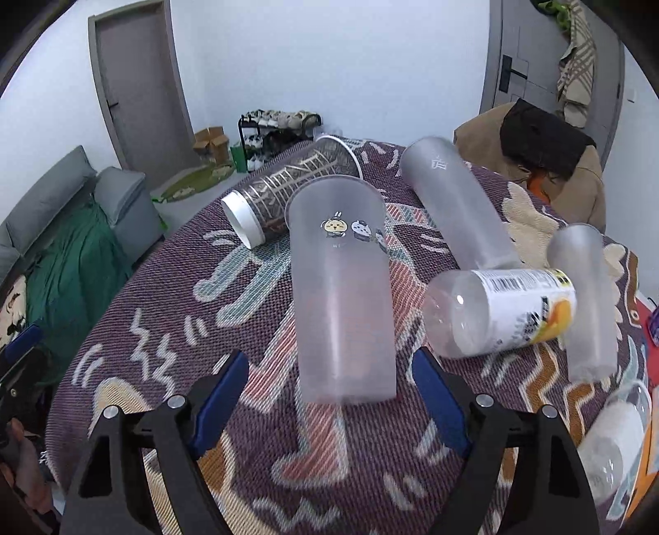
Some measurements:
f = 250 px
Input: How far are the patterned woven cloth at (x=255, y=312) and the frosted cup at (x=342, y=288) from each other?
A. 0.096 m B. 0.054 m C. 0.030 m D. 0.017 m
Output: A
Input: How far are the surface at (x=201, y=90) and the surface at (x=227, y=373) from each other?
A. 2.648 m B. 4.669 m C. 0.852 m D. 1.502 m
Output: A
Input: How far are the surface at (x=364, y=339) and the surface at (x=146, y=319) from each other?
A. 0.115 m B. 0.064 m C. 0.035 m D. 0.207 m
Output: D
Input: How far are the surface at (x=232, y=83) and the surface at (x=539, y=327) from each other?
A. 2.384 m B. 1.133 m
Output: A
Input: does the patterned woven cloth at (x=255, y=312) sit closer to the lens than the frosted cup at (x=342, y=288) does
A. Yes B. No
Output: B
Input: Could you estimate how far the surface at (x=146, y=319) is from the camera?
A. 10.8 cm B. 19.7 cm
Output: B
